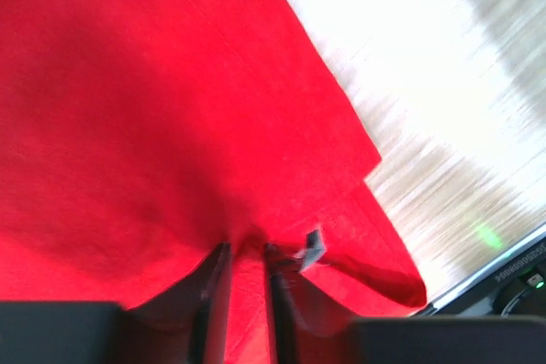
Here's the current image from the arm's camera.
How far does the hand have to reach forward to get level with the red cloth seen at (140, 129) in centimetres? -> 1.1
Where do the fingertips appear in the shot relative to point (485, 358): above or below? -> above
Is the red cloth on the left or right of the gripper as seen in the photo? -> left
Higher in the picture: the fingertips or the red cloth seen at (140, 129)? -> the red cloth seen at (140, 129)
